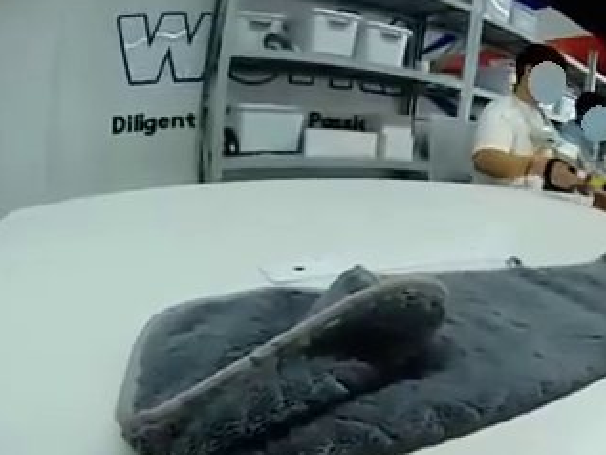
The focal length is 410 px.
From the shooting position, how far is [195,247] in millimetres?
446

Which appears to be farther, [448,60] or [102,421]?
[448,60]

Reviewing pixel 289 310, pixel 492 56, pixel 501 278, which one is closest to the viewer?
pixel 289 310

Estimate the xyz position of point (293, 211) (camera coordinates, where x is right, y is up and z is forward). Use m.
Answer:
(-0.015, 0.026, 0.635)

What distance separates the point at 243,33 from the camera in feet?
6.519

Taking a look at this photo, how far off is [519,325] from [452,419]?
0.417ft

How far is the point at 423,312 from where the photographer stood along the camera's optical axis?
0.195 metres

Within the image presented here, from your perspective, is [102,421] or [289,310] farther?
[289,310]

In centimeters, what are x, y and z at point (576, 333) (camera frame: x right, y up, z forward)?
(20.2, -7.3, 24.4)

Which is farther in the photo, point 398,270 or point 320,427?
point 398,270

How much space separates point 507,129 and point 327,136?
1160mm

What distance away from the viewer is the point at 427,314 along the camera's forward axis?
0.642 ft

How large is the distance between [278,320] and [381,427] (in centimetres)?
11.3

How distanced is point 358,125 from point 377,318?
2860 mm

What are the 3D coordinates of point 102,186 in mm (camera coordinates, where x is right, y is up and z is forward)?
(-1266, 309, 2317)

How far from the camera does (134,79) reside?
2253mm

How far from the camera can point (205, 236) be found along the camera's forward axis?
19.29 inches

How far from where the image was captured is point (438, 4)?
2.347 meters

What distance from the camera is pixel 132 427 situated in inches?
5.21

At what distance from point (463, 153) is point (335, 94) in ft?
4.236

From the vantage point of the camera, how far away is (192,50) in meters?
2.346

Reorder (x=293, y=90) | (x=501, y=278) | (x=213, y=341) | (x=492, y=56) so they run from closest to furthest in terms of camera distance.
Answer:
1. (x=213, y=341)
2. (x=501, y=278)
3. (x=293, y=90)
4. (x=492, y=56)

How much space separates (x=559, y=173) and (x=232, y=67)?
2.000 meters
